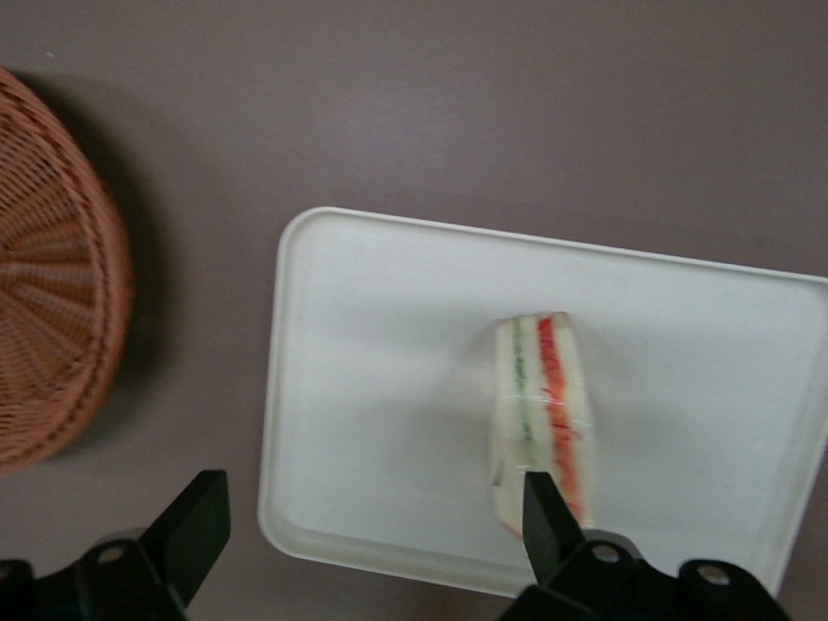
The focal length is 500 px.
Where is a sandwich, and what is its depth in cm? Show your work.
Position in the image: (544, 414)
Edge pixels: (489, 425), (590, 425)
Span in pixels = 590 − 489 = 101 px
Actual span ≈ 6.0 cm
Distance from the camera = focal length × actual span ÷ span in pixels = 500 × 6.0 ÷ 101 = 29.7 cm
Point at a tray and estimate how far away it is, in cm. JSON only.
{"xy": [387, 362], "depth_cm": 35.8}
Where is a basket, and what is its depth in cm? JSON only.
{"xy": [53, 324], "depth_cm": 36.2}
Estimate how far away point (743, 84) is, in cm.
30.3
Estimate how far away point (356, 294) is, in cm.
35.0
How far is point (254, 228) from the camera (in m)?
0.348
